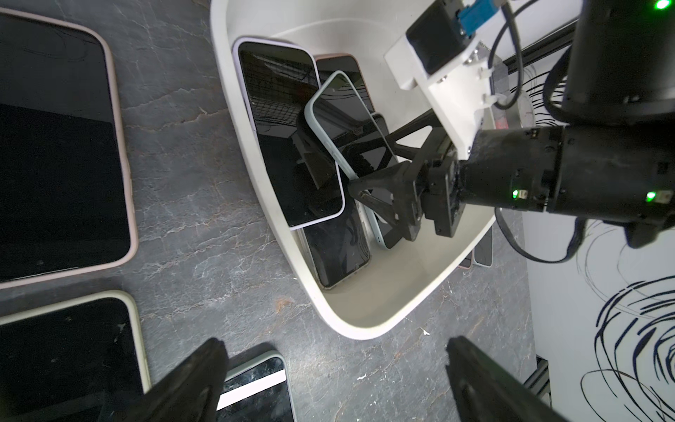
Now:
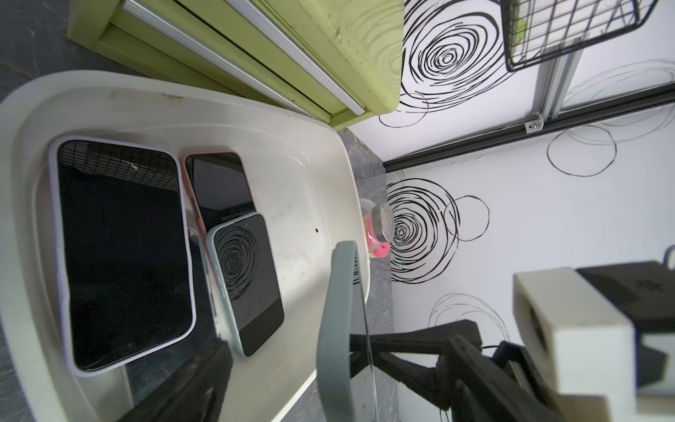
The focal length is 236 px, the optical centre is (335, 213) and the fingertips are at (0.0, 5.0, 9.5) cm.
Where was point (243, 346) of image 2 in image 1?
[384, 238]
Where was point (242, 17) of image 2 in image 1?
out of view
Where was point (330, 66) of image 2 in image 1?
out of view
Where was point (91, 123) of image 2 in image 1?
[254, 31]
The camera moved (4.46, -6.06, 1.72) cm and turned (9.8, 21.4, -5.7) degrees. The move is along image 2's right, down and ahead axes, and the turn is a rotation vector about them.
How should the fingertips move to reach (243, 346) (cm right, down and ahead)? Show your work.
In image 1: (384, 238)
Lens distortion: small, but non-square pixels can throw off triangulation
Estimated depth ≈ 25.1 cm
Right of the camera ≈ -9.7 cm
Down from the camera ≈ 13.3 cm
From the fingertips = (right, down, depth) - fingertips = (-9.7, 13.3, 25.1) - (0.0, 5.0, 9.5) = (-9.7, 8.3, 15.6) cm
Is that point where the fingertips would close? no
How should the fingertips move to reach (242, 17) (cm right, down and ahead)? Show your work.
In image 1: out of view, so can't triangulate
Estimated depth ≈ 19.3 cm
Right of the camera ≈ -7.6 cm
Down from the camera ≈ -15.0 cm
From the fingertips = (right, down, depth) - fingertips = (-7.6, -15.0, 19.3) - (0.0, 5.0, 9.5) = (-7.6, -20.0, 9.8) cm
Is that point where the fingertips would close? no
